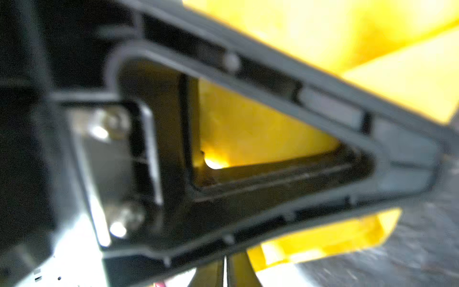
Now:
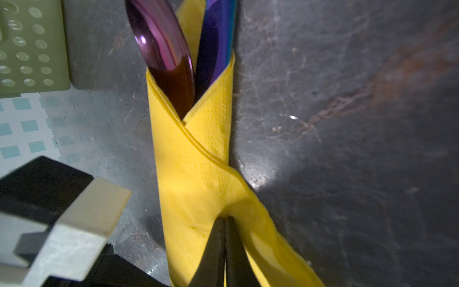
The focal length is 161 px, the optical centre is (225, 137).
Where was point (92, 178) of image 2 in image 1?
moved
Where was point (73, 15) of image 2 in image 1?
out of view
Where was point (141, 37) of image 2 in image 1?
out of view
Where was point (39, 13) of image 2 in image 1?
out of view
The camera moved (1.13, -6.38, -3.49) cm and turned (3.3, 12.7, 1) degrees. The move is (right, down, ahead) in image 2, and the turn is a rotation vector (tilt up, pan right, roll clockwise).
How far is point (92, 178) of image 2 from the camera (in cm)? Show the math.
Match in image 1: it moved, so can't triangulate
Depth by eye ≈ 8.4 cm
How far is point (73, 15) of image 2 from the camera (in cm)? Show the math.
Match in image 1: out of view, so can't triangulate
Depth by eye ≈ 16.5 cm
